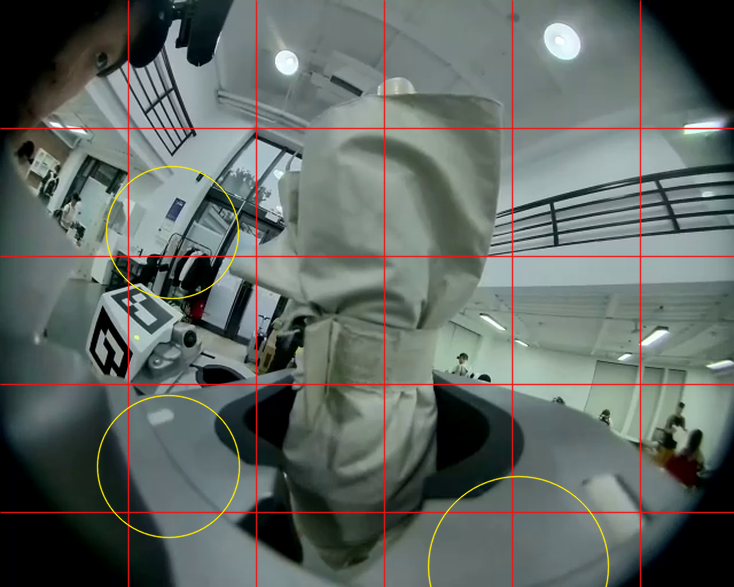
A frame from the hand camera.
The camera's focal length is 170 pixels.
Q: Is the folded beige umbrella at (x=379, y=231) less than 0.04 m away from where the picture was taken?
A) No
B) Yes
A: A)
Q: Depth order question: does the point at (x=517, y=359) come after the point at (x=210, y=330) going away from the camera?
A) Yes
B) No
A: A)
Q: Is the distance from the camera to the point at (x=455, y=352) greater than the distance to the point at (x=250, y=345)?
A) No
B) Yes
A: B)
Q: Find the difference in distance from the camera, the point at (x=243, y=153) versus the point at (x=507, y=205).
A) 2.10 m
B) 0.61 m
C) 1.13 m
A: B)
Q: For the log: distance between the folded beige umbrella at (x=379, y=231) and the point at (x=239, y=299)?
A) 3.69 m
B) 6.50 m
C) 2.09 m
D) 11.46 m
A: A)
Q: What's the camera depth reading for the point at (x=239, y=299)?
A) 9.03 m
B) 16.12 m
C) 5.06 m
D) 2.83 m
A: D)
